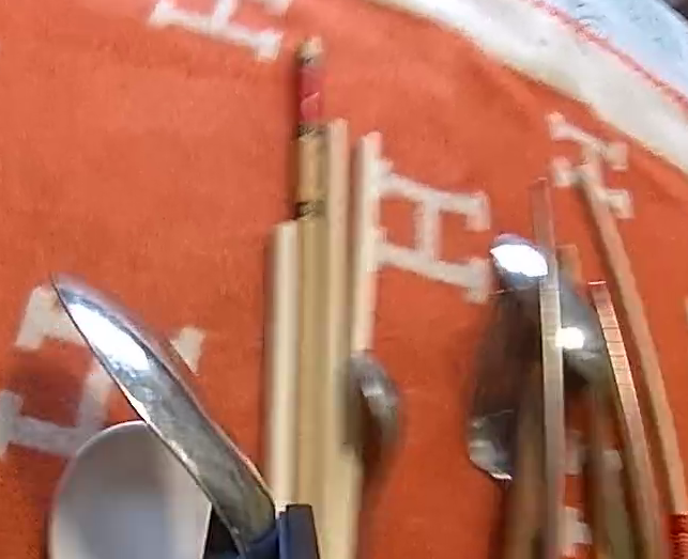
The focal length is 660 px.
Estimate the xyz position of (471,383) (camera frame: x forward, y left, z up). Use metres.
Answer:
(0.203, -0.040, -0.032)

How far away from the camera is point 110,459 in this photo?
138mm

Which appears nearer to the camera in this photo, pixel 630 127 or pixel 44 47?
pixel 44 47

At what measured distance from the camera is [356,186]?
0.215 m

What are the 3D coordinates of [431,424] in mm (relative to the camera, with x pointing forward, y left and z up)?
(190, -26, -42)

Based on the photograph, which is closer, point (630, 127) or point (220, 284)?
point (220, 284)

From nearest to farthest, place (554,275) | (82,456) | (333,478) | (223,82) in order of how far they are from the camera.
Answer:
1. (82,456)
2. (333,478)
3. (223,82)
4. (554,275)

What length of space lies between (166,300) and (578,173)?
193 millimetres

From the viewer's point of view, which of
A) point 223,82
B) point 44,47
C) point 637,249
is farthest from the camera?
point 637,249

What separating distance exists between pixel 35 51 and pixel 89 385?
10.9 centimetres

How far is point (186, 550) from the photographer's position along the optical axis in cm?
13.7

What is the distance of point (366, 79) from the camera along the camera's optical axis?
0.240 meters

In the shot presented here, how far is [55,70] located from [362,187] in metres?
0.104

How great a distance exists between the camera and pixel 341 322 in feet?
0.613

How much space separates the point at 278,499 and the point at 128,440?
40 millimetres

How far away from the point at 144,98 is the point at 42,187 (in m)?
0.046

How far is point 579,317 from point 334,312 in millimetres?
93

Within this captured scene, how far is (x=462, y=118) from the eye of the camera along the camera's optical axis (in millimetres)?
256

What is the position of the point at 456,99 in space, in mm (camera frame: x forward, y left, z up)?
(259, -46, 73)

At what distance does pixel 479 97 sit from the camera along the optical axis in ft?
0.876

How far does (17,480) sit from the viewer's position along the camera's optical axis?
0.132 m

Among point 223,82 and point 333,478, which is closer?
point 333,478

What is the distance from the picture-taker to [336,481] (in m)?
0.164
